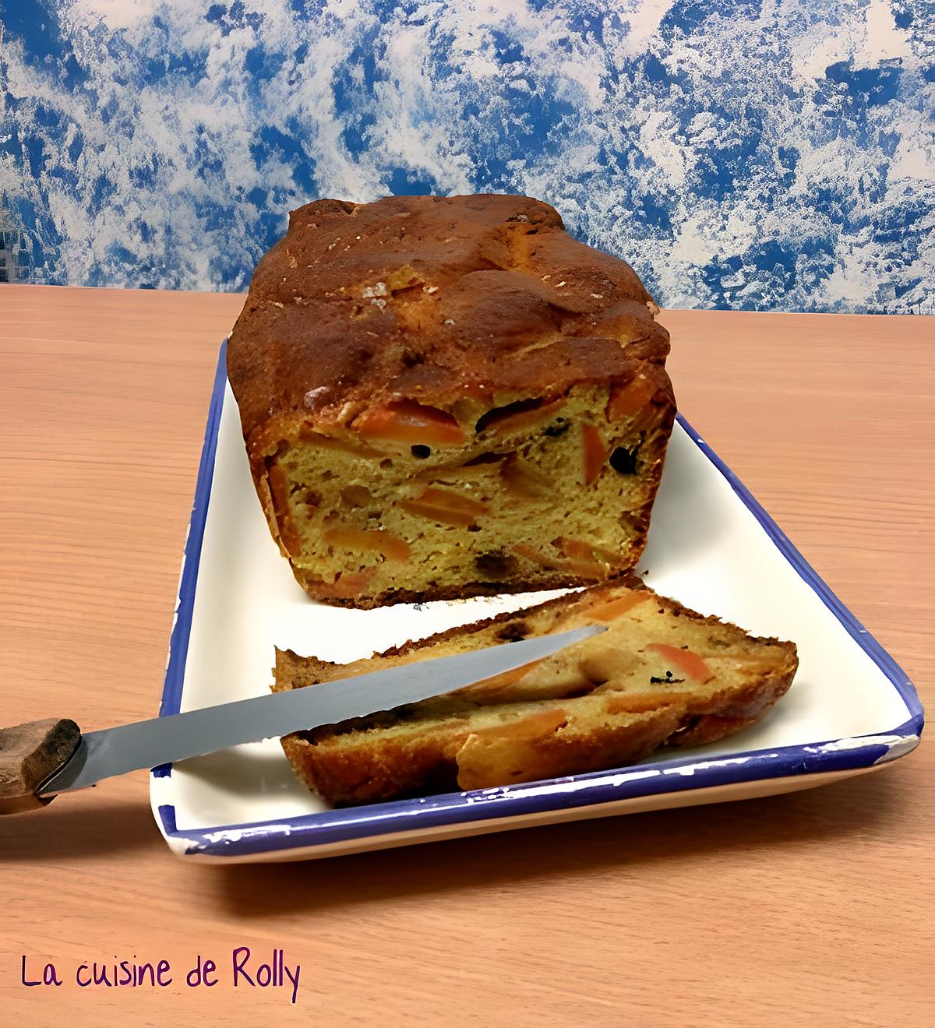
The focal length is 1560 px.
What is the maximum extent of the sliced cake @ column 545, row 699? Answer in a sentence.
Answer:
The maximum extent of the sliced cake @ column 545, row 699 is roughly 113 mm.
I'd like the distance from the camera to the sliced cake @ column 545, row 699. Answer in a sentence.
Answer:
From where the picture was taken, the sliced cake @ column 545, row 699 is about 341 mm away.
